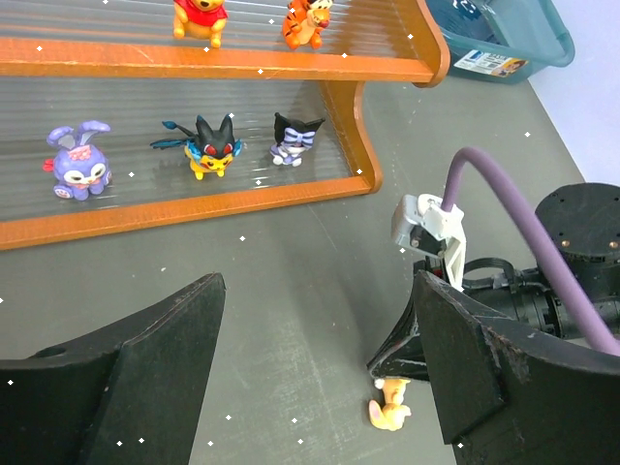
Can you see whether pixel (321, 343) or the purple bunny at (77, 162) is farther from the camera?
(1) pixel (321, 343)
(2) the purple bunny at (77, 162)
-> 1
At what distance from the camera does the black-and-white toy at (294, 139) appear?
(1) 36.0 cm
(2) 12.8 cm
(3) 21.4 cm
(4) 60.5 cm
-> 1
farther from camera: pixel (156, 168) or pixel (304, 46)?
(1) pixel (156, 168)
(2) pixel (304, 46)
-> 1
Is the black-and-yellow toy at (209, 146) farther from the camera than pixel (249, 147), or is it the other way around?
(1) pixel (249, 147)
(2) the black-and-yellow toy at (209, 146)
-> 1
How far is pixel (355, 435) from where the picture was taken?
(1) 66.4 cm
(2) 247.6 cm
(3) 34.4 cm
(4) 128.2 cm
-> 3
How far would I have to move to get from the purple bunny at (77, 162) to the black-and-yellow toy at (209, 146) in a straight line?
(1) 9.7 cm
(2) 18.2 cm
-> 1
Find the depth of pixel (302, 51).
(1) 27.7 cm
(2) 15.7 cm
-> 1
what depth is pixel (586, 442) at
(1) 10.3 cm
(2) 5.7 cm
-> 2
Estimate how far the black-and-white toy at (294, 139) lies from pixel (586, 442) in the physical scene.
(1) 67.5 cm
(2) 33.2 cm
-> 2
